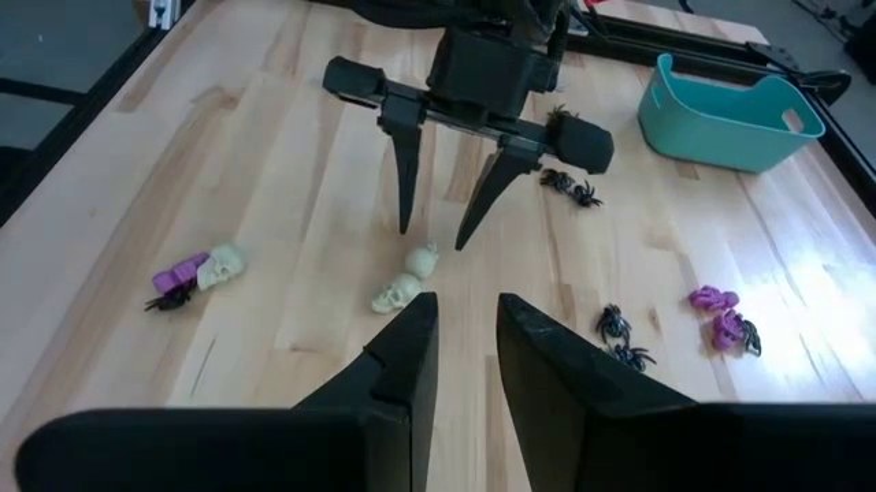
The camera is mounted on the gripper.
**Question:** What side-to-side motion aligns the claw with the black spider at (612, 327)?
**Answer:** 11.2 centimeters right

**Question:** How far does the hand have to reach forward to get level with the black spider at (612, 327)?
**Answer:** roughly 17.4 centimeters

